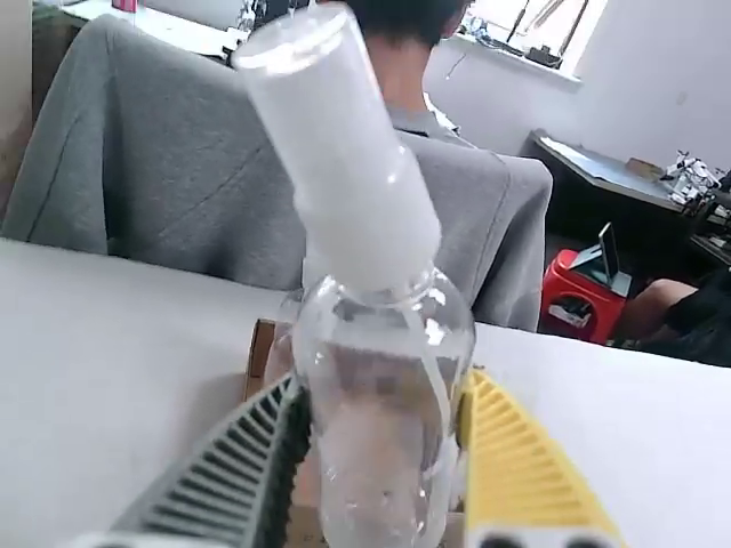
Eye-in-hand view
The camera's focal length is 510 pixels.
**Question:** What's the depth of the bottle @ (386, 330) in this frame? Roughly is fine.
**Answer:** It's roughly 10 centimetres from the lens.

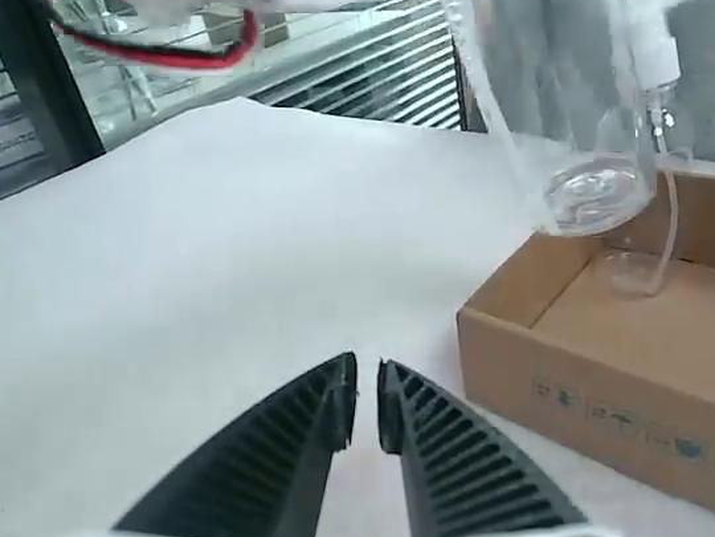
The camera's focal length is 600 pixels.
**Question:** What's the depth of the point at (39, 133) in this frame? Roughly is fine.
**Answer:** It's roughly 68 centimetres from the lens.

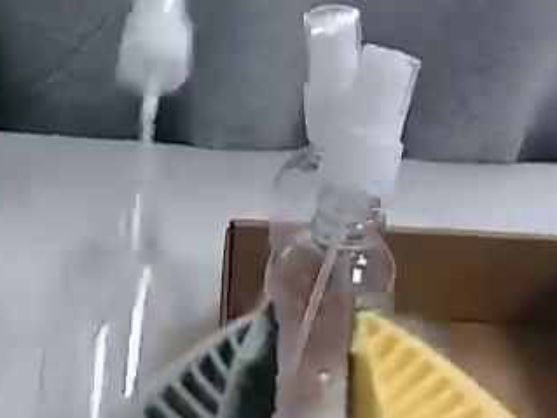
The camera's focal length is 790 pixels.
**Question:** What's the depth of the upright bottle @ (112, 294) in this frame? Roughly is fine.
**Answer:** It's roughly 37 centimetres from the lens.

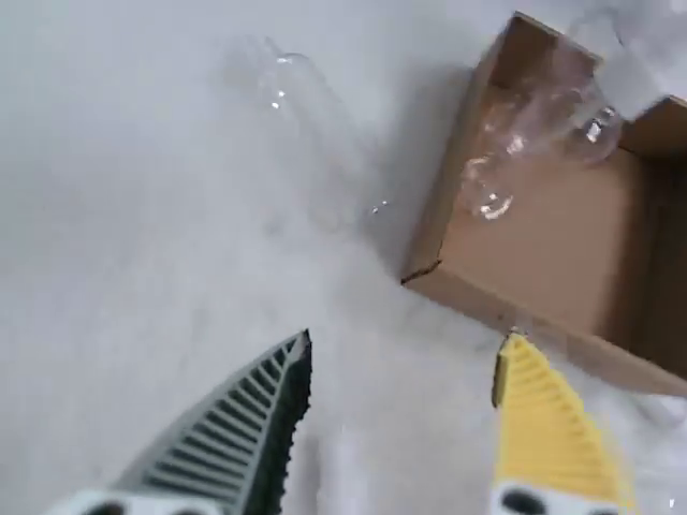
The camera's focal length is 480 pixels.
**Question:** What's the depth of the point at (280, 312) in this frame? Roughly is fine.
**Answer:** It's roughly 26 centimetres from the lens.

